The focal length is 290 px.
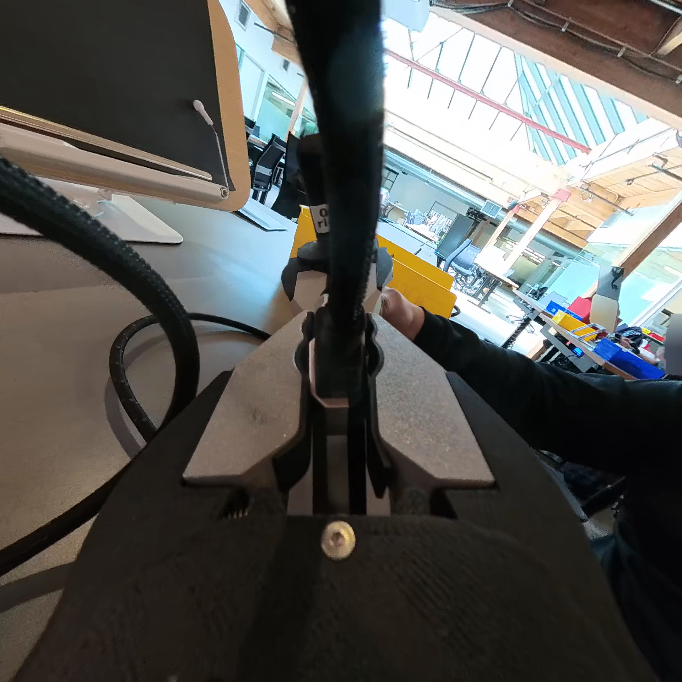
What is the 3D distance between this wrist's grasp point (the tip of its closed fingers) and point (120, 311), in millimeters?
198

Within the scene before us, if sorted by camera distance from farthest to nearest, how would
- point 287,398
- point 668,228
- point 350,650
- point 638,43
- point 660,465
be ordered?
point 668,228, point 638,43, point 660,465, point 287,398, point 350,650

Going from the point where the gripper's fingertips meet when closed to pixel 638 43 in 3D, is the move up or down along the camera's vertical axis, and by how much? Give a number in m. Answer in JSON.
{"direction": "up", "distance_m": 2.893}

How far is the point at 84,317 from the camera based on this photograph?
0.698 ft

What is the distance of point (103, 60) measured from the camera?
0.772ft

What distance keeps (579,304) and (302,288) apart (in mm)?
3769

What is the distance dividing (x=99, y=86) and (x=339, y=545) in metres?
0.363

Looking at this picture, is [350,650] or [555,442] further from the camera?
[555,442]

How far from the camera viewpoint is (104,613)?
42 millimetres

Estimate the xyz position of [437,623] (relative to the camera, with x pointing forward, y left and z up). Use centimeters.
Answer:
(4.1, -1.4, -4.1)

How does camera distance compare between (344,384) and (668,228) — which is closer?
(344,384)

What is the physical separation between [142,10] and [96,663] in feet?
1.432

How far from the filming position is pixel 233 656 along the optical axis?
3.8 centimetres

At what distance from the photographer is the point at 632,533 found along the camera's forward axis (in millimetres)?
315

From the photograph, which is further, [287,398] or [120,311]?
[120,311]

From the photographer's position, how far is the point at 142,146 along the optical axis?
267 millimetres

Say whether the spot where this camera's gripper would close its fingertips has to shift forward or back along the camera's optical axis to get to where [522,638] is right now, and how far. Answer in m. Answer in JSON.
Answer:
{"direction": "back", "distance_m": 0.113}

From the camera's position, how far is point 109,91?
9.46 inches

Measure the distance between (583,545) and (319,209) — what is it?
0.261m

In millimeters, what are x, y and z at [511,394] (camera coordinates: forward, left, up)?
(345, -205, -65)

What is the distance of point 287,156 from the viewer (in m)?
2.049

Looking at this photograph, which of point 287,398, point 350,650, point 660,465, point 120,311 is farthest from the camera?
point 660,465

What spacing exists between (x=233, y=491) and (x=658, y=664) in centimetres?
38.6

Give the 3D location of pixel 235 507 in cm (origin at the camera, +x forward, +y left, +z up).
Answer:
(6.2, 2.3, -3.6)

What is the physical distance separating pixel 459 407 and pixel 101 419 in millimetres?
186

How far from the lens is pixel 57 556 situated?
111 millimetres

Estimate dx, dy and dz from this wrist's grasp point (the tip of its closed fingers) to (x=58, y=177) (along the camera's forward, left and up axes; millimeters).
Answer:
(66, 216, 110)
